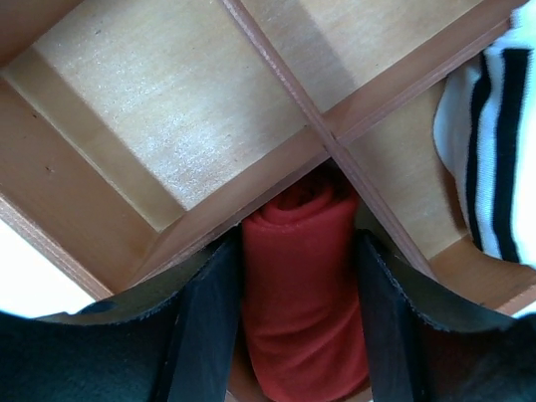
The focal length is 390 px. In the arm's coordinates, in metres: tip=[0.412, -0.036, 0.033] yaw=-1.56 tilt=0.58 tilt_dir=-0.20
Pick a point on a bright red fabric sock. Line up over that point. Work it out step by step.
Bright red fabric sock: at (297, 326)
Where the gripper would land: (300, 235)
Gap right in the picture ≈ -0.003 m
Gap up in the picture ≈ -0.023 m
Picture right, in the arm's axes = (cos(yaw), sin(yaw)) = (cos(-1.56), sin(-1.56)) = (0.011, -1.000)
Picture up, in the arm's axes = (-sin(yaw), cos(yaw)) = (1.000, 0.011)
Move = gap right × picture right + gap up × picture up = -0.003 × (0.011, -1.000) + (-0.023) × (1.000, 0.011) = (-0.023, 0.003) m
New position = tip + move = (0.412, -0.036) + (-0.023, 0.003) = (0.389, -0.033) m
Distance to move = √((-0.023)² + 0.003²) = 0.023 m
Lined up before the move (within 0.02 m)? 0.023 ≥ 0.02, so no
